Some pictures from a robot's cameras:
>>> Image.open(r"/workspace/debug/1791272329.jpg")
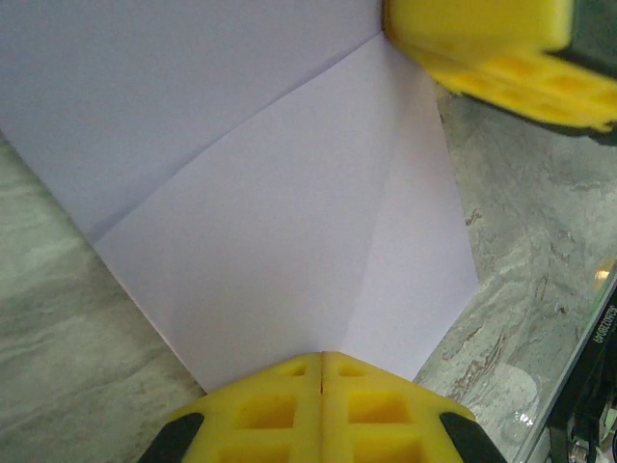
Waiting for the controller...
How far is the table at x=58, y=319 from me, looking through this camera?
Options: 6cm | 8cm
6cm
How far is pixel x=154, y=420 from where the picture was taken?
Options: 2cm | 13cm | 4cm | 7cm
7cm
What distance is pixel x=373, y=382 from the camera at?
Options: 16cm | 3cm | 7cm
7cm
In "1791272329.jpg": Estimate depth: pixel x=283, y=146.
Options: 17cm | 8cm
8cm
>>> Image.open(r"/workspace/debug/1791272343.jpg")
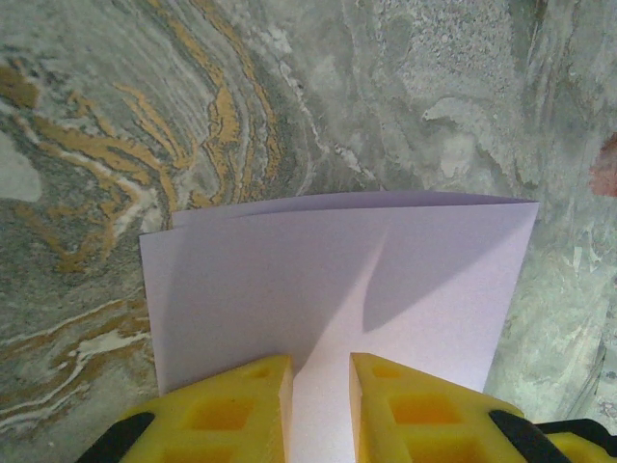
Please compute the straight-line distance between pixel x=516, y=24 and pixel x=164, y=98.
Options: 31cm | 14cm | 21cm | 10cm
14cm
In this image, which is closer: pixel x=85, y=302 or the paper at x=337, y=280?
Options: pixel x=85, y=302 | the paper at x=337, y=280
pixel x=85, y=302
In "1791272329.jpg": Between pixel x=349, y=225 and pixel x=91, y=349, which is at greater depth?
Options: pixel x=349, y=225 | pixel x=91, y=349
pixel x=349, y=225
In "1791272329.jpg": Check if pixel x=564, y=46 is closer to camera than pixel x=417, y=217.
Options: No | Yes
Yes
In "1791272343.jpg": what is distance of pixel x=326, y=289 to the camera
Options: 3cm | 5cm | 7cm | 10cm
10cm
